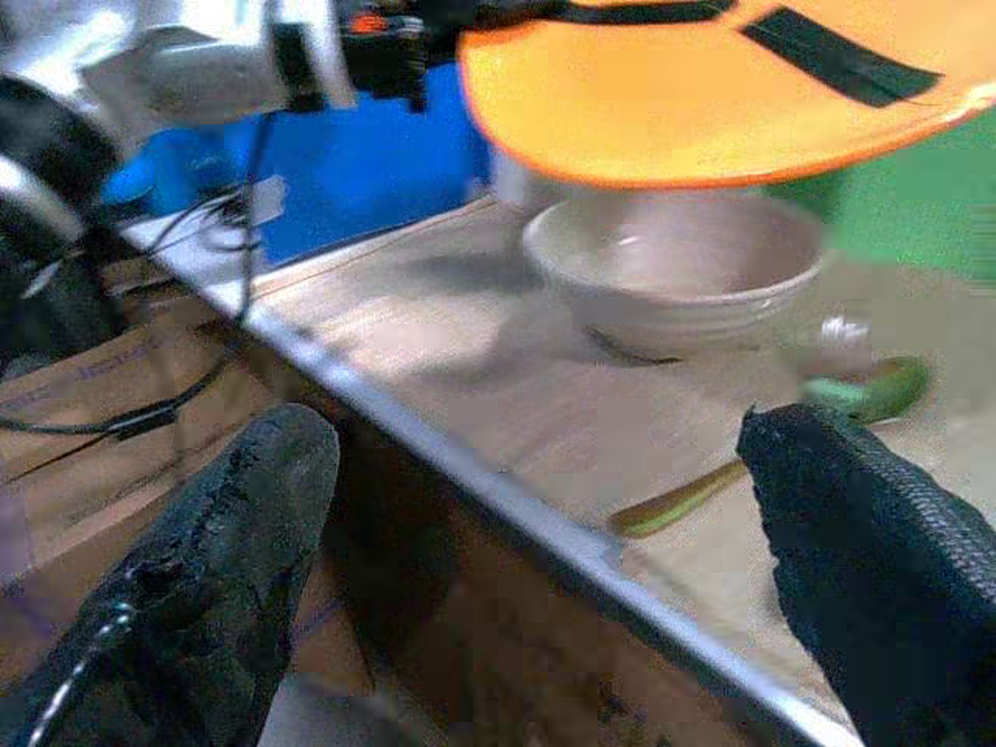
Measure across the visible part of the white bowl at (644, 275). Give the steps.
Physical size: about 13.9 cm
Edges: (546, 278), (818, 272)
Size in the image = sqrt((818 - 546)^2 + (278 - 272)^2) = 272 px
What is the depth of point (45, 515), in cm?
63.8
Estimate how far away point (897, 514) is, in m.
0.066
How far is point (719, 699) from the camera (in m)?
0.227
